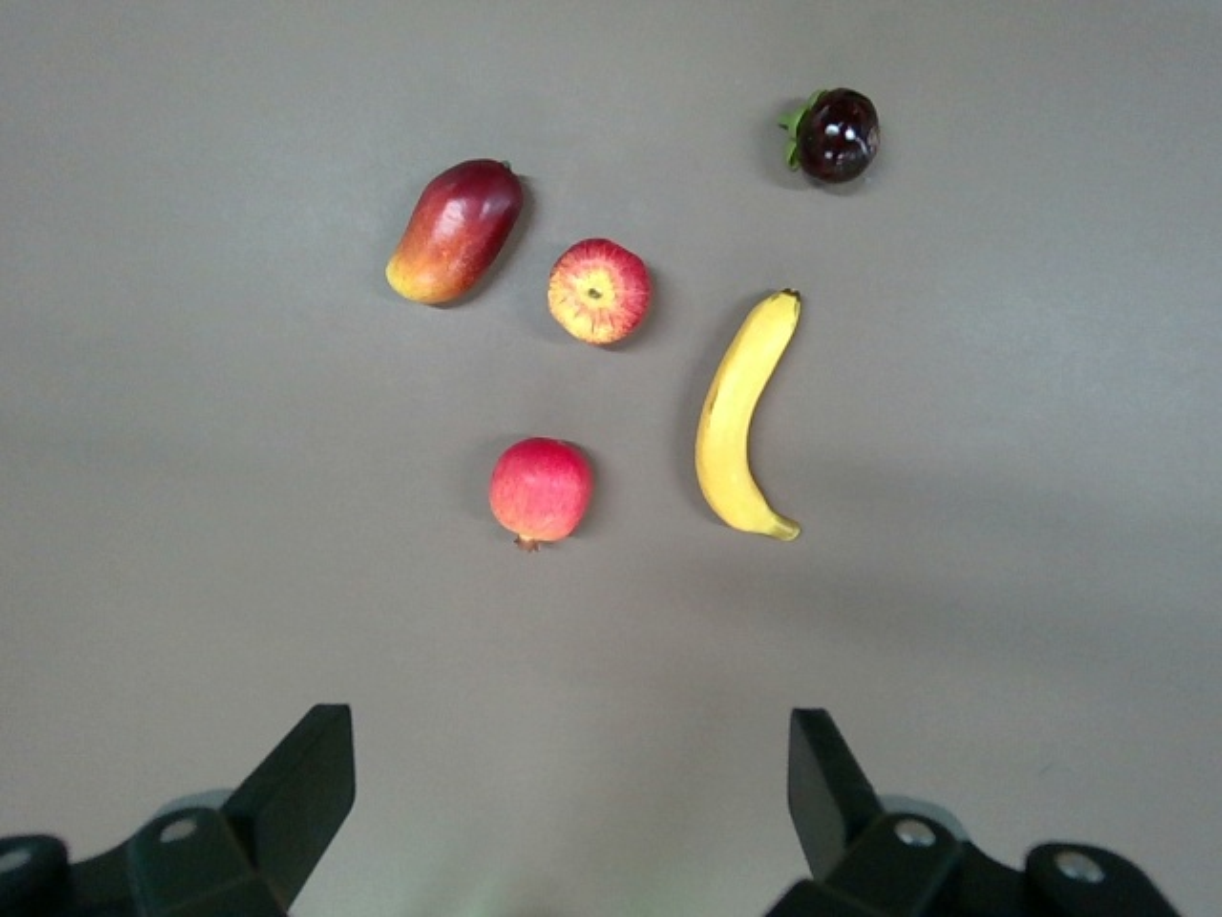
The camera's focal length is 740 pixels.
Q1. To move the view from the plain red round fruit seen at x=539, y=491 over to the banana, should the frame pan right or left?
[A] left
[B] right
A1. [B] right

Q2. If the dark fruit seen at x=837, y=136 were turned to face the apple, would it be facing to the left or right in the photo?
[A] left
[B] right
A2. [A] left

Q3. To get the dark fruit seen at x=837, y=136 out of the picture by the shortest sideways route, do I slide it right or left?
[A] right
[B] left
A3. [A] right

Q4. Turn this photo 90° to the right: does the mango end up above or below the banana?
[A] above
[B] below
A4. [A] above

